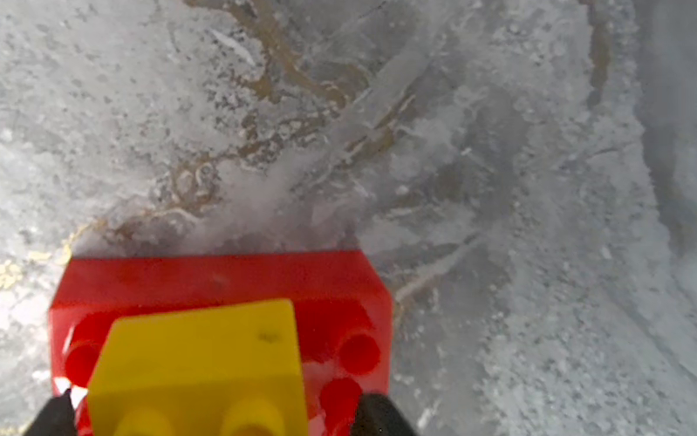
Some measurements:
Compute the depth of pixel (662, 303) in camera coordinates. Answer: 16.0cm or so.
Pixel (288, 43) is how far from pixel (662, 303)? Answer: 10.6cm
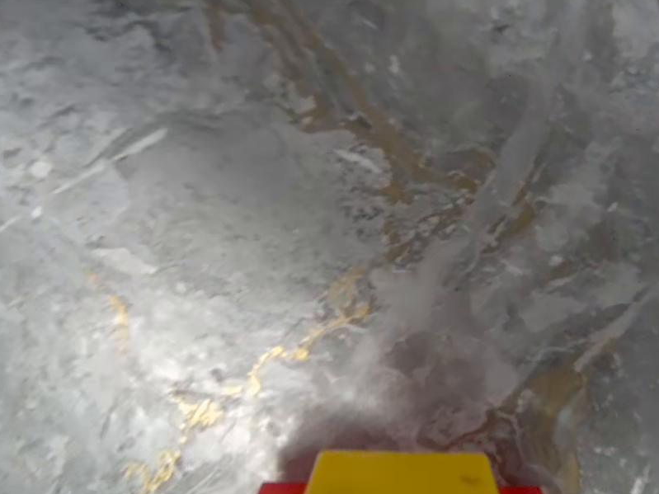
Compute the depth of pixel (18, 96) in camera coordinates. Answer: 13.1cm or so.
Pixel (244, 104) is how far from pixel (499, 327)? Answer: 7.1cm
